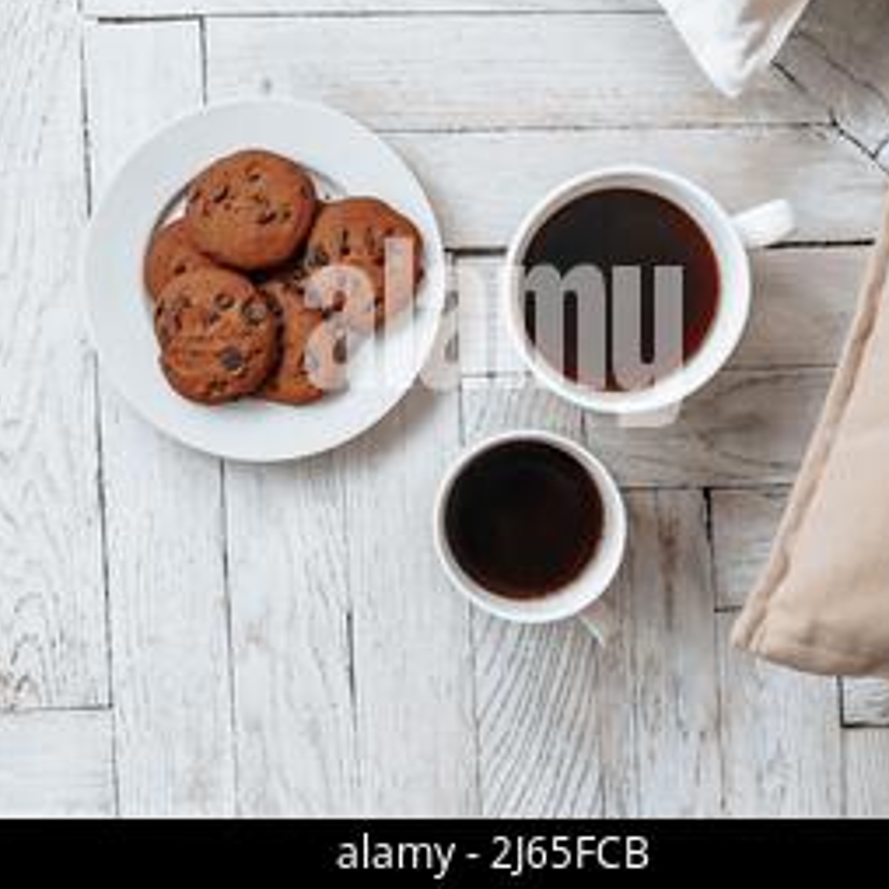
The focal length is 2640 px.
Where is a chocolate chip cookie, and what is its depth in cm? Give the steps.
Location: (250, 211)
Edge pixels: (190, 229), (313, 190)
Size in the image = √((313 − 190)² + (229 − 190)²) = 129 px
Physical size ≈ 5.7 cm
Distance = focal length × physical size / size in the image = 2640 × 5.7 / 129 = 116.7 cm
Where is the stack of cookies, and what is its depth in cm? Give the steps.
Location: (274, 281)
Edge pixels: (155, 334), (411, 225)
Size in the image = √((411 − 155)² + (334 − 225)²) = 278 px
Physical size ≈ 12.5 cm
Distance = focal length × physical size / size in the image = 2640 × 12.5 / 278 = 118.7 cm
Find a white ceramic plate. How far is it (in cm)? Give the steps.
Location: (162, 197)
Edge pixels: (232, 103), (274, 460)
Size in the image = √((274 − 232)² + (460 − 103)²) = 359 px
Physical size ≈ 16.3 cm
Distance = focal length × physical size / size in the image = 2640 × 16.3 / 359 = 119.9 cm
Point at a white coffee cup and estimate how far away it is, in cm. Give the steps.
Location: (729, 285)
Edge pixels: (526, 365), (789, 204)
Size in the image = √((789 − 526)² + (365 − 204)²) = 308 px
Physical size ≈ 13.7 cm
Distance = focal length × physical size / size in the image = 2640 × 13.7 / 308 = 117.4 cm
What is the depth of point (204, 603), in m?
1.24
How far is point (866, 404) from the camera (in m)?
1.11
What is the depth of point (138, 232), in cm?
119.6
